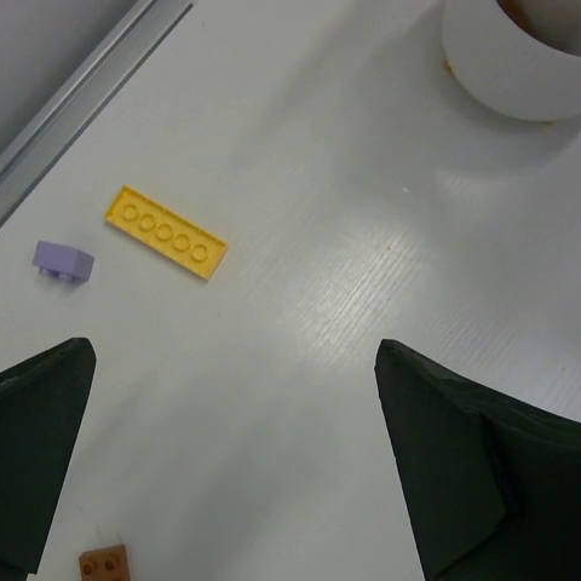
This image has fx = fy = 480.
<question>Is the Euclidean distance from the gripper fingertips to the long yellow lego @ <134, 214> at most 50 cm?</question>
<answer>yep</answer>
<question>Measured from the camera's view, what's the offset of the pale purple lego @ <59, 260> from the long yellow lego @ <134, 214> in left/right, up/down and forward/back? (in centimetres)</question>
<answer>left 4.8 cm; down 3.8 cm; back 2.7 cm</answer>
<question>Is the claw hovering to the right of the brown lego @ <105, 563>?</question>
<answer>yep</answer>
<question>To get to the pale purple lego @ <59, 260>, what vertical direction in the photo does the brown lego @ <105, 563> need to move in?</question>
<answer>up</answer>
